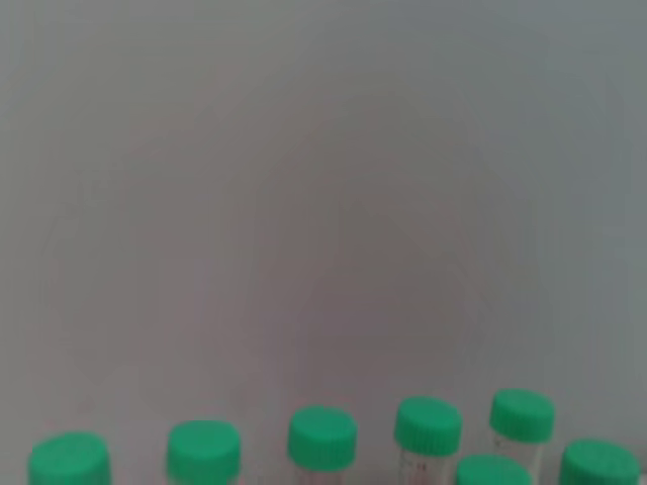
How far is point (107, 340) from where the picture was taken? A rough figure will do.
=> Approximately 20 cm.
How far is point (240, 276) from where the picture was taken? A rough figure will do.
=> Approximately 20 cm.
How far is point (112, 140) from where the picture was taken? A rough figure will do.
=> Approximately 18 cm.
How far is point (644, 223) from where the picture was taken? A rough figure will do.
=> Approximately 20 cm.
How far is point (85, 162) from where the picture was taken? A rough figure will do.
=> Approximately 18 cm.
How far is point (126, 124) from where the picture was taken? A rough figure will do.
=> Approximately 18 cm.
